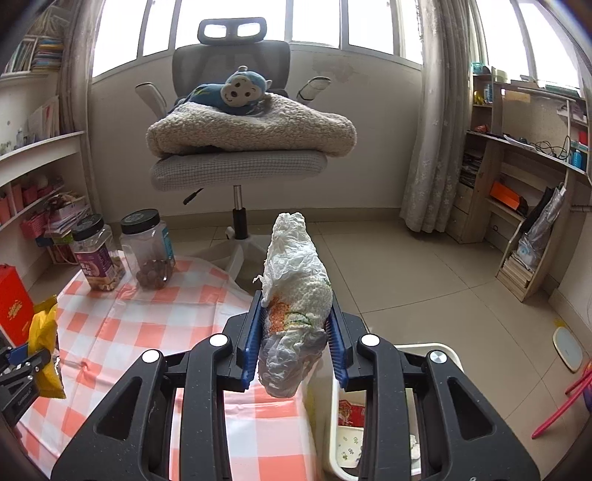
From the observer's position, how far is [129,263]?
1.320 ft

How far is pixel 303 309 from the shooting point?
0.323ft

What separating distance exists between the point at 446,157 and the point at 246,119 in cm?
109.2

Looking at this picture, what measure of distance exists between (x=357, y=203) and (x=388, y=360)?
4.626ft

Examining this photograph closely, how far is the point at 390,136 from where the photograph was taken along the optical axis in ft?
3.974

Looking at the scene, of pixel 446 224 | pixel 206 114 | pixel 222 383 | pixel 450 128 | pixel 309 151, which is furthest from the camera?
pixel 446 224

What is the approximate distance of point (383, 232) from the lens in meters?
1.297

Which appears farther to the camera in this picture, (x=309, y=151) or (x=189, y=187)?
(x=309, y=151)

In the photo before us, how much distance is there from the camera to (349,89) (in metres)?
1.054

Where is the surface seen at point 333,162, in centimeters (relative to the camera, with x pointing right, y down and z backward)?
(21.4, -46.2, -125.5)

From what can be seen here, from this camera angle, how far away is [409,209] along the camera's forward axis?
123.8 centimetres

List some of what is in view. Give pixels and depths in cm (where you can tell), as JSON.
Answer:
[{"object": "white trash bin", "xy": [450, 352]}, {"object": "crumpled white tissue wad", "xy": [296, 278], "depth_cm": 10.6}, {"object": "grey office chair", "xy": [241, 163], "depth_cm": 47.7}]

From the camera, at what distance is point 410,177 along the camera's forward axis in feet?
3.924

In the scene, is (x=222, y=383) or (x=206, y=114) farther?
(x=206, y=114)

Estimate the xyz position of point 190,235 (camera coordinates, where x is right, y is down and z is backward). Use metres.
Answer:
(-0.611, -0.040, -1.222)

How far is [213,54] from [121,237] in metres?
0.885

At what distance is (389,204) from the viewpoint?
142.7 centimetres

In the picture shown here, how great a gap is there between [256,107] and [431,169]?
97.3cm
